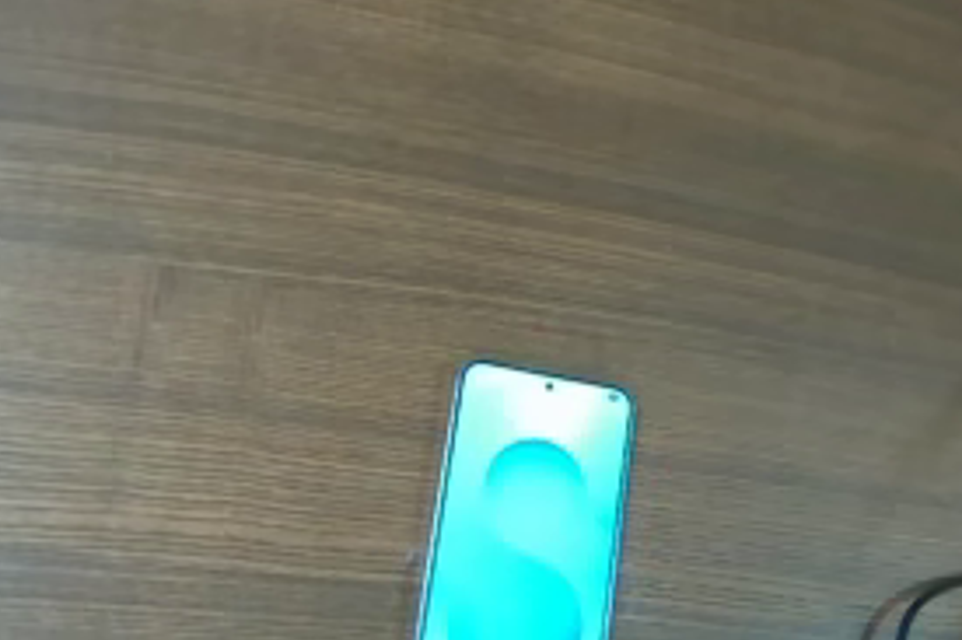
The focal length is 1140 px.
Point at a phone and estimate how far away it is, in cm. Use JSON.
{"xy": [526, 547], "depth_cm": 42.3}
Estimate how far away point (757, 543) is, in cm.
46.1
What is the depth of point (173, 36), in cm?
42.6
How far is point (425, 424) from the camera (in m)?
0.428
